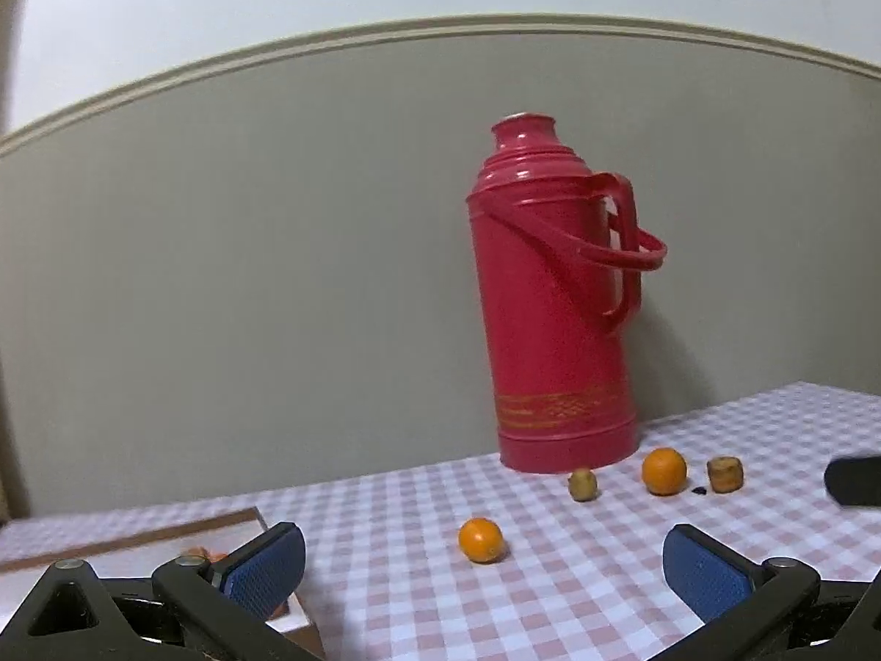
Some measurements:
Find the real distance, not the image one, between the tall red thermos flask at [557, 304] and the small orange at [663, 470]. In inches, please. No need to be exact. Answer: 7 inches
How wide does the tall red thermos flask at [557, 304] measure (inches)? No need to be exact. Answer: 6 inches
